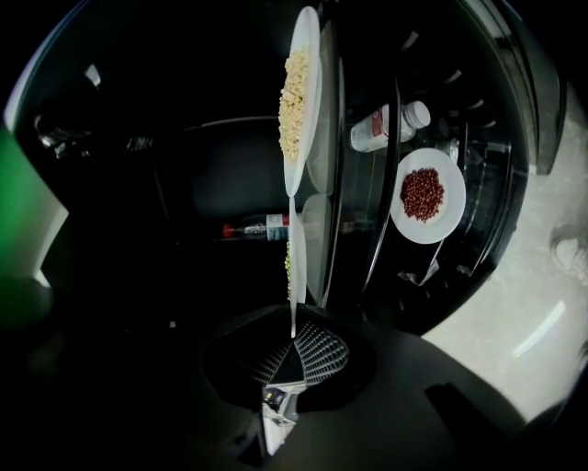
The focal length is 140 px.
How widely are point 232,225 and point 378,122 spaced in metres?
0.355

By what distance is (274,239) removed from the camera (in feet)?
0.998

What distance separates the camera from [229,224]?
11.85 inches

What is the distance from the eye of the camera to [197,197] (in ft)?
0.937

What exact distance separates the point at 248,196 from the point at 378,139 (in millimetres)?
290

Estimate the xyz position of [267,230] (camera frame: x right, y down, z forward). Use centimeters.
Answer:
(-5.8, -1.3, 29.2)

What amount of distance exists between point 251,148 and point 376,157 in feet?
0.944

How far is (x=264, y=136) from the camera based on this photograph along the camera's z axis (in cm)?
25.3

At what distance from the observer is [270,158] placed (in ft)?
0.909

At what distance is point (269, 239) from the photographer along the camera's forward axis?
30.3 centimetres

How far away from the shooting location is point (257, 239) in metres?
0.310

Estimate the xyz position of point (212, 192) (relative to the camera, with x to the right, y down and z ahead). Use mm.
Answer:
(-192, -102, 289)

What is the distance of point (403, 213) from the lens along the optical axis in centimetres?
21.5

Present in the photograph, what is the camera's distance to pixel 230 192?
296 millimetres

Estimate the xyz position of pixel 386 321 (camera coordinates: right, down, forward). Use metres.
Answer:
(0.128, 0.119, 0.156)

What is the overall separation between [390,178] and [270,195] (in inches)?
10.11
